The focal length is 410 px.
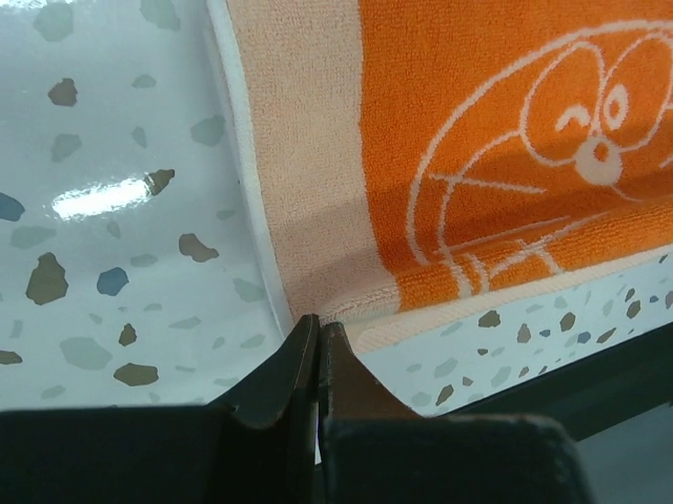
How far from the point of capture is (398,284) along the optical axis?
15.6cm

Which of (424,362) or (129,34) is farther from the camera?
(424,362)

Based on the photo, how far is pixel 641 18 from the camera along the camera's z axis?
19.3 cm

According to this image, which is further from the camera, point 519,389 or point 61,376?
point 519,389

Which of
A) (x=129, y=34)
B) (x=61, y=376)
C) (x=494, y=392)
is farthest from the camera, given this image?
(x=494, y=392)

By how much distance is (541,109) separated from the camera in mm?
196

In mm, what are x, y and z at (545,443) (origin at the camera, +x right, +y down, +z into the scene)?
(16, 15, 32)

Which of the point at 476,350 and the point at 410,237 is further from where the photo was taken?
the point at 476,350

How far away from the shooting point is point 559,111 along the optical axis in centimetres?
19.9

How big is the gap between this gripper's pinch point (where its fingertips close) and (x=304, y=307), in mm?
40

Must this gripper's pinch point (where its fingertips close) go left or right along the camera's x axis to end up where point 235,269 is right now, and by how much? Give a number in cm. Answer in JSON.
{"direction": "left", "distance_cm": 4.6}

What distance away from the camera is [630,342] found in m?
0.357

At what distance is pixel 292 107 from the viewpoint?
0.162 meters

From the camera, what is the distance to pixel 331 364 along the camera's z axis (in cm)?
9.5

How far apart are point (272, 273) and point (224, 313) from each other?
0.165ft

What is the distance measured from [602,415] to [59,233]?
0.460m

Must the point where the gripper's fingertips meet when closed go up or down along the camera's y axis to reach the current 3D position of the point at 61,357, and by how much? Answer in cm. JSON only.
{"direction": "down", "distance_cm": 2.5}

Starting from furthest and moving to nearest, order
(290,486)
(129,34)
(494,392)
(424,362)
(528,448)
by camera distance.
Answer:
1. (494,392)
2. (424,362)
3. (129,34)
4. (290,486)
5. (528,448)

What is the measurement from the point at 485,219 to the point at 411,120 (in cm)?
6.2

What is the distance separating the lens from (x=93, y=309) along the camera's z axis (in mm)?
192

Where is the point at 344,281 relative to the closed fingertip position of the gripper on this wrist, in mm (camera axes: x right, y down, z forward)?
(9, -12, 41)

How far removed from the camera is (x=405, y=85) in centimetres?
17.2

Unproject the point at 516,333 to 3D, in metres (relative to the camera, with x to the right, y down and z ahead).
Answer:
(0.128, 0.058, 0.301)

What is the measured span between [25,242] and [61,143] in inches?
1.82

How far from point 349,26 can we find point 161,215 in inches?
4.42

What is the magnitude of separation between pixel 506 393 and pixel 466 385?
0.045 meters

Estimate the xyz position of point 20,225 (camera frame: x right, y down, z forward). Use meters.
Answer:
(-0.132, -0.012, 0.166)
